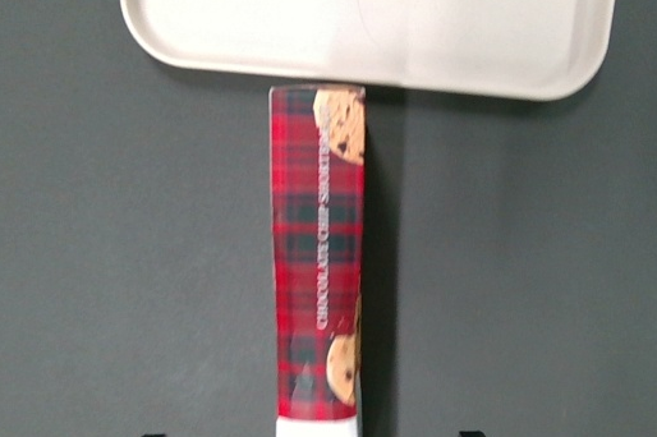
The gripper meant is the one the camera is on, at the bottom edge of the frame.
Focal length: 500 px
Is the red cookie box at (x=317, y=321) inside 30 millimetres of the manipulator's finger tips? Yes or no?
No.
